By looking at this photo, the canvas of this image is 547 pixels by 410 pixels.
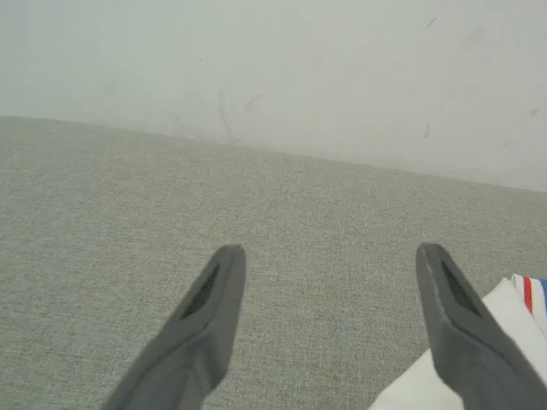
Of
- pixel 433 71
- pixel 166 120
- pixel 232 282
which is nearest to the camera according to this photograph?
pixel 232 282

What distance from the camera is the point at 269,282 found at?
10.41 inches

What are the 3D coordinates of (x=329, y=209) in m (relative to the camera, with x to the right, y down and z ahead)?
(0.042, 0.004, 0.341)

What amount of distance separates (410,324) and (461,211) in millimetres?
154

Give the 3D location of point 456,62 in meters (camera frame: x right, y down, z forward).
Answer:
(0.215, -0.170, 0.498)

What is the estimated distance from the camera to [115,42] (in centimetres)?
56.8

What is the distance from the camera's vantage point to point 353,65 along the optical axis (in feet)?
1.723

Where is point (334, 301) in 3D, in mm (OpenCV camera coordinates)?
(34, 56, 252)

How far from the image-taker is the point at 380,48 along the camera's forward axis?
0.507 m

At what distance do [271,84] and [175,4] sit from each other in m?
0.140

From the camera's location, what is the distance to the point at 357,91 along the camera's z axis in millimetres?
542

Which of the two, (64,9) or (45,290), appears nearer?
(45,290)

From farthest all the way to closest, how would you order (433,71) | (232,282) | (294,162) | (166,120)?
(166,120) > (433,71) > (294,162) > (232,282)

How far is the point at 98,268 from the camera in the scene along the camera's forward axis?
0.275 m

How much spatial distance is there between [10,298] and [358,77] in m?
0.419

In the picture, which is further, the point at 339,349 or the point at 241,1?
the point at 241,1

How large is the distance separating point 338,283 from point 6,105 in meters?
0.577

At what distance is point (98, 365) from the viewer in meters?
0.219

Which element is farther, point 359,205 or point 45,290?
point 359,205

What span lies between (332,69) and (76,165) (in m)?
0.302

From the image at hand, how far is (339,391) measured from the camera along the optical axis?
0.676ft

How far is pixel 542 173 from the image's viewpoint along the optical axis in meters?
0.554

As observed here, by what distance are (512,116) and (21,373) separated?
0.545 m
